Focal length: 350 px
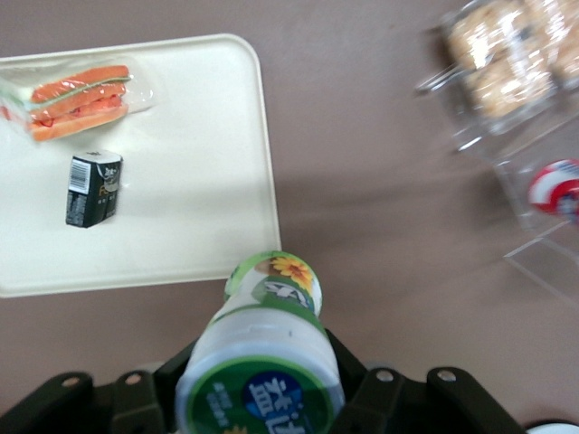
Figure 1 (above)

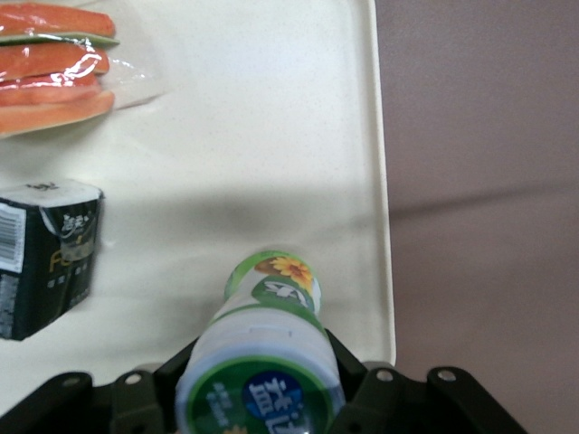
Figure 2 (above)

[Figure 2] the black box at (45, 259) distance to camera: 16.8 centimetres
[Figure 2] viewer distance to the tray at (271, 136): 20.0 centimetres
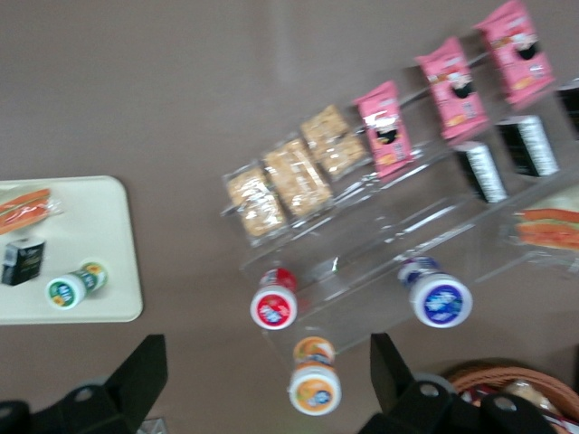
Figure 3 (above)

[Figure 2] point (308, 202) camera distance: 20.8 centimetres
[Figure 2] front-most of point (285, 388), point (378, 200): Point (285, 388)
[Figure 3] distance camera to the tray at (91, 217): 59.9 centimetres
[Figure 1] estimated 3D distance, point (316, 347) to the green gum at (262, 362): 1.7 centimetres
